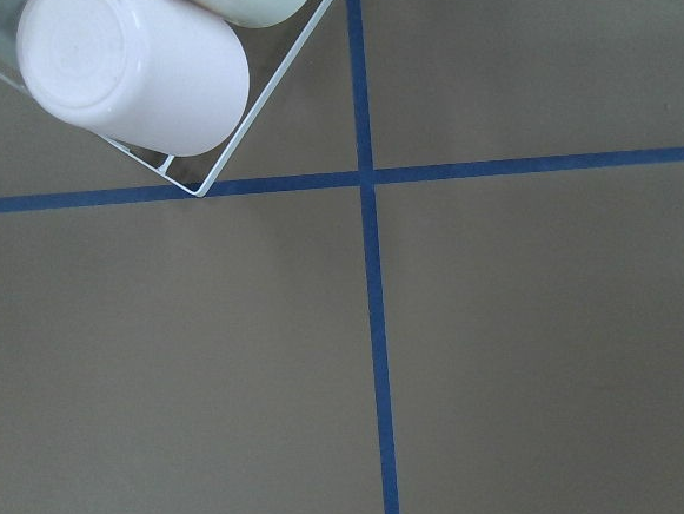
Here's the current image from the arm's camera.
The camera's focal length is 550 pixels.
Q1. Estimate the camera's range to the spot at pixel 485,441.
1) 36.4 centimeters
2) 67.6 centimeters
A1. 1

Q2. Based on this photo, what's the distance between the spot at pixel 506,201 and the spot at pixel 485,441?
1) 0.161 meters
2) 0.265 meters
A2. 1

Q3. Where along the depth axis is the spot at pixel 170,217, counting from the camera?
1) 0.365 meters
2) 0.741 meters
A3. 1

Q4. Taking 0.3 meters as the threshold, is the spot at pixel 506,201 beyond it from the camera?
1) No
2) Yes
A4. 2

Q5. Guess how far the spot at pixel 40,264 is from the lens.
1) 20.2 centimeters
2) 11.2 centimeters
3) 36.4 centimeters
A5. 3

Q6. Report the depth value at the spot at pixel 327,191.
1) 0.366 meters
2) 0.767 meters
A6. 1

